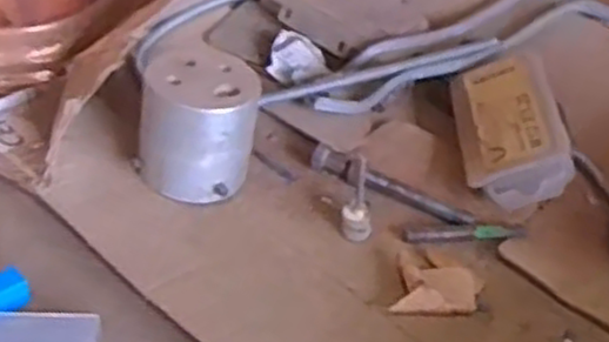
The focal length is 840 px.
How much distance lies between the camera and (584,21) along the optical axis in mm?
454

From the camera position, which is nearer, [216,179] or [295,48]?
[216,179]

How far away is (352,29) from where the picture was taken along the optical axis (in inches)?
18.66

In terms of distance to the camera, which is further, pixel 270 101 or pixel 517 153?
pixel 270 101

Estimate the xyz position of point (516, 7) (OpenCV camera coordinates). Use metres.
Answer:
(0.113, -0.087, 0.462)

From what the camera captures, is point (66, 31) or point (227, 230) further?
point (66, 31)

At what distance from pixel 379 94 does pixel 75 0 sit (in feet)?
0.542

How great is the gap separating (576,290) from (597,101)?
0.141 metres

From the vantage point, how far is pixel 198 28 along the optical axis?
18.36 inches

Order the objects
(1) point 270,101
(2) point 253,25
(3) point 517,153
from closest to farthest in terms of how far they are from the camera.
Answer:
(3) point 517,153
(1) point 270,101
(2) point 253,25

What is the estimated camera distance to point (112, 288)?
1.089ft

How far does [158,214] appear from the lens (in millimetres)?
358

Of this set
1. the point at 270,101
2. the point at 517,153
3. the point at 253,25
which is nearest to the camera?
the point at 517,153

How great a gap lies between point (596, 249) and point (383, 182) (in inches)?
3.80

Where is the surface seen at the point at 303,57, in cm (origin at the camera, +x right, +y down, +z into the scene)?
(-0.1, -5.9, 44.6)

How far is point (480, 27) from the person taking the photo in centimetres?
45.8

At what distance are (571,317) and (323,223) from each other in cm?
11.0

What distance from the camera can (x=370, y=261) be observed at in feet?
1.170

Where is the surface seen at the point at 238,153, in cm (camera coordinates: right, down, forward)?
(-2.8, -0.7, 36.1)

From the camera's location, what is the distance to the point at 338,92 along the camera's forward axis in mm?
428

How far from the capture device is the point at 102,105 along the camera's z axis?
0.384 m

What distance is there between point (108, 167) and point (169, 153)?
3.4 centimetres

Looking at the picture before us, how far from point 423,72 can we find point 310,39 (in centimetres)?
6.5
